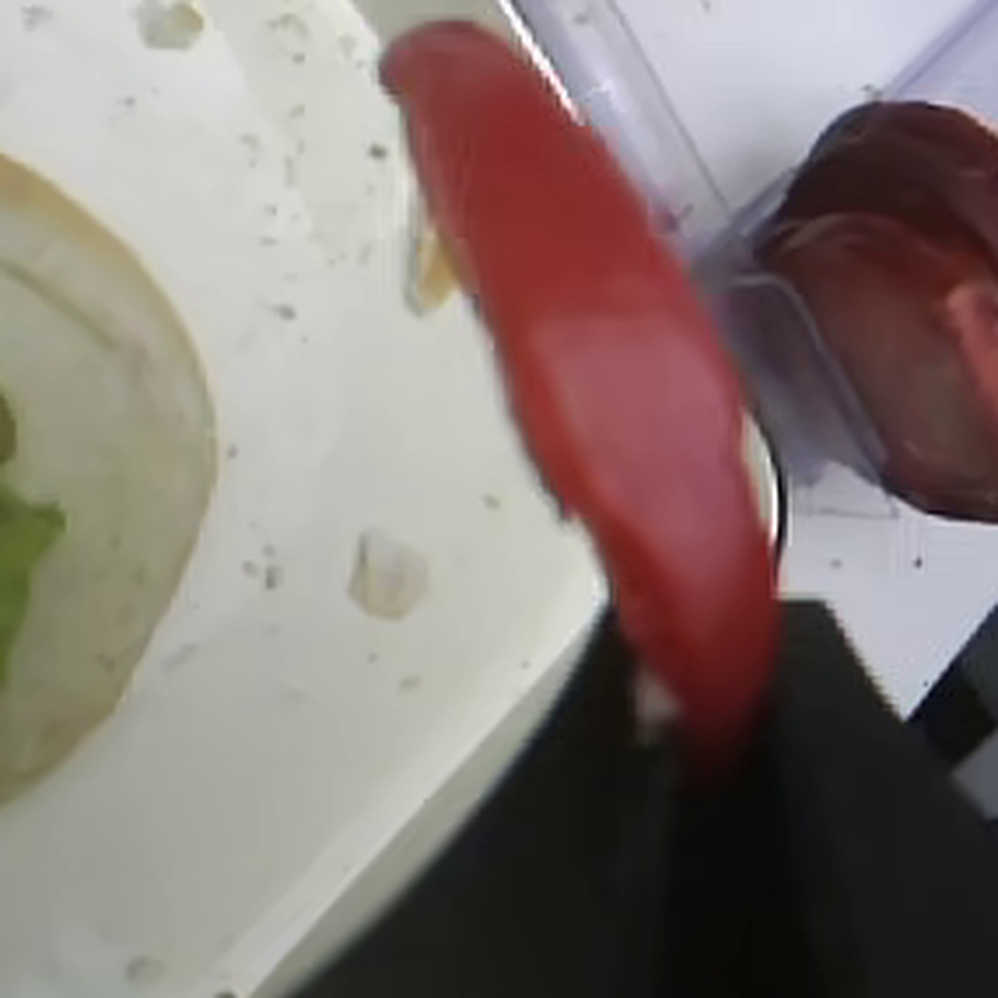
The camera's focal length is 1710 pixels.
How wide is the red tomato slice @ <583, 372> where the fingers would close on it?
0.5 in
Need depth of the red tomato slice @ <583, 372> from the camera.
3.7 in
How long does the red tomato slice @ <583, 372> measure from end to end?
1.8 in
